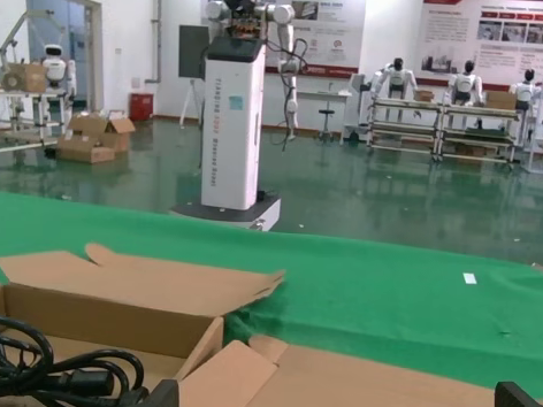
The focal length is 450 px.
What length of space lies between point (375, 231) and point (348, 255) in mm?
2624

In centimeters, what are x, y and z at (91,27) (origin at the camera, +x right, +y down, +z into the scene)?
(-248.1, -244.4, 638.3)

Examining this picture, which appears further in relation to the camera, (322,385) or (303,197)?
(303,197)

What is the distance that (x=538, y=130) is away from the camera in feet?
18.258

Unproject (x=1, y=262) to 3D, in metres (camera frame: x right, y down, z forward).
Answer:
(-0.315, 0.070, 0.546)

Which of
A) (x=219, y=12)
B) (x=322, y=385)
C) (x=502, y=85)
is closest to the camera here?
(x=322, y=385)

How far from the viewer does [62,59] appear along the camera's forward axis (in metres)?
5.310

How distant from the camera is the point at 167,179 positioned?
4.362 metres

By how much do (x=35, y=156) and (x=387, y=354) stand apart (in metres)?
5.263

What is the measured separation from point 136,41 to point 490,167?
5392 millimetres

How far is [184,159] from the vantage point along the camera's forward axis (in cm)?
521.5

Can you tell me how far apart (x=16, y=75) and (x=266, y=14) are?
339.5 cm

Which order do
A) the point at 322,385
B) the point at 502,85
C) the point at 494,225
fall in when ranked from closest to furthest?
the point at 322,385, the point at 494,225, the point at 502,85

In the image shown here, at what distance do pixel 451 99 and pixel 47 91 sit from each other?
4853mm

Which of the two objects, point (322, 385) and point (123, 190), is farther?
point (123, 190)

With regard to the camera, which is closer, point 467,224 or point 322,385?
point 322,385

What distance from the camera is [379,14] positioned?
6.231 metres

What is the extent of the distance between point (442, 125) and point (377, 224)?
2.968 m

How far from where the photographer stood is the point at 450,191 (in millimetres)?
4444

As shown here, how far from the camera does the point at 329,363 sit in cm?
45.7

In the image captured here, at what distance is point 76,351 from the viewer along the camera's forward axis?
0.470 meters

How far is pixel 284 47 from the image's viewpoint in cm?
270.0

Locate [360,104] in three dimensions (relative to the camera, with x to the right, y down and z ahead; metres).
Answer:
(1.269, -1.411, 6.329)
